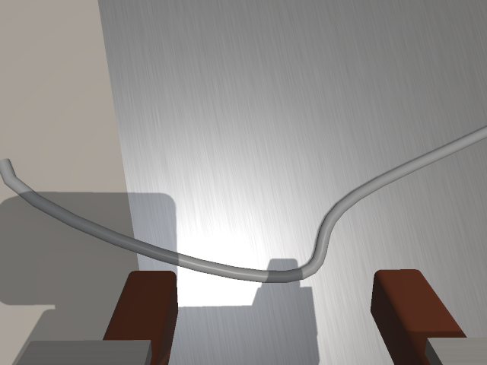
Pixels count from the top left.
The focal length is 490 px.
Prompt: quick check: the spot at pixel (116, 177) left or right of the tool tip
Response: Left.

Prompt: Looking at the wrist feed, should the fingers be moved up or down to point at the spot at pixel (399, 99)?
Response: Up.

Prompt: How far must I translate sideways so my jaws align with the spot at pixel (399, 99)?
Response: Right: 7.3 centimeters.

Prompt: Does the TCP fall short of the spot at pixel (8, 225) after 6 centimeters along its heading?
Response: Yes.

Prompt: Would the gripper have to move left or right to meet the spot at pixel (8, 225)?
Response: Left.

